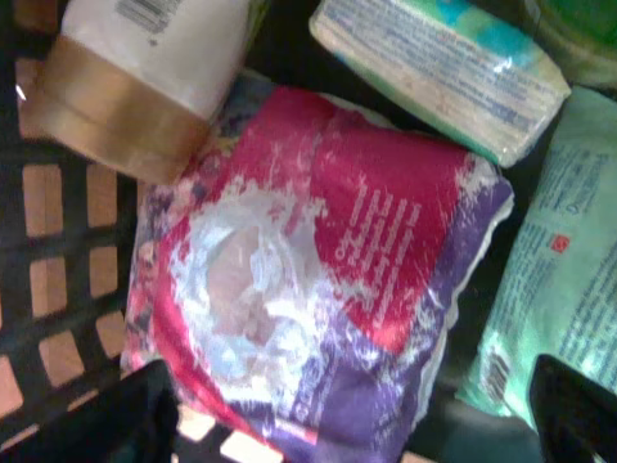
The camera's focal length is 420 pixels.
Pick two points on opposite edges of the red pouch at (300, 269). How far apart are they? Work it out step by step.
Physical size ≈ 11.9 cm
Endpoints: (233, 429), (364, 119)
Size in pixels = √((364 - 233)² + (429 - 119)²) = 337 px
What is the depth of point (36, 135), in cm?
14.7
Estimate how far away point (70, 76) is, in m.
0.114
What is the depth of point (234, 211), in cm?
13.9
